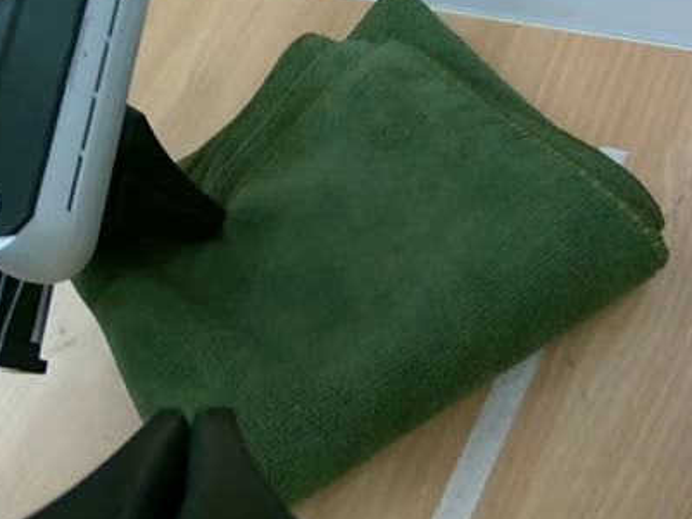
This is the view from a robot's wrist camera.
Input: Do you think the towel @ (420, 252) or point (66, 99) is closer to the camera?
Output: point (66, 99)
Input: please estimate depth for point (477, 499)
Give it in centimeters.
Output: 24.6cm
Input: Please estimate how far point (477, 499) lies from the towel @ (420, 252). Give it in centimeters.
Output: 9.1cm
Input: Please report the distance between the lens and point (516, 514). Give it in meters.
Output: 0.241m
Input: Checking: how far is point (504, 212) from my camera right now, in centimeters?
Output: 24.7cm
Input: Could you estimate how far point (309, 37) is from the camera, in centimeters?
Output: 33.0cm
